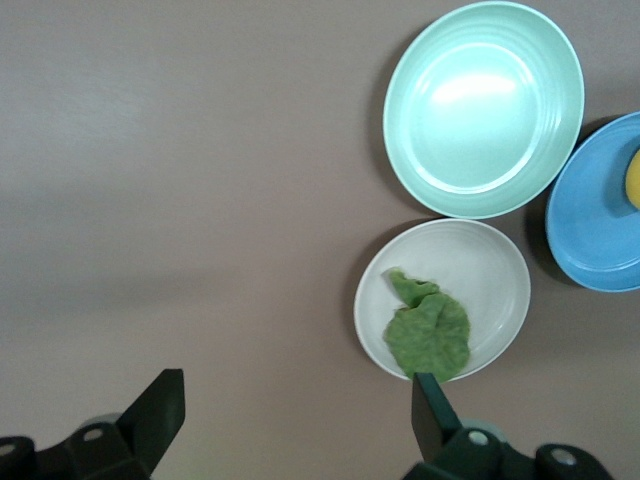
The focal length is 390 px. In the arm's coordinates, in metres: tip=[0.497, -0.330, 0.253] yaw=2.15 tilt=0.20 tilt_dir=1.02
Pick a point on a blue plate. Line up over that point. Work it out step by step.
Blue plate: pixel (592, 217)
Where the gripper would land: (292, 239)
Error right in the picture ~ 0.335 m
Error up in the picture ~ 0.014 m
Picture right, in the arm's axes = (cos(yaw), sin(yaw)) = (cos(2.15), sin(2.15)) = (-0.547, 0.837)
Picture up, in the arm's axes = (-sin(yaw), cos(yaw)) = (-0.837, -0.547)
Move = error right * picture right + error up * picture up = 0.335 * (-0.547, 0.837) + 0.014 * (-0.837, -0.547) = (-0.195, 0.273) m
New position = tip + move = (0.497, -0.330) + (-0.195, 0.273) = (0.302, -0.057) m
Distance to move = sqrt((-0.195)**2 + 0.273**2) = 0.335 m
Already lined up (within 0.02 m)? 0.335 >= 0.02, so no
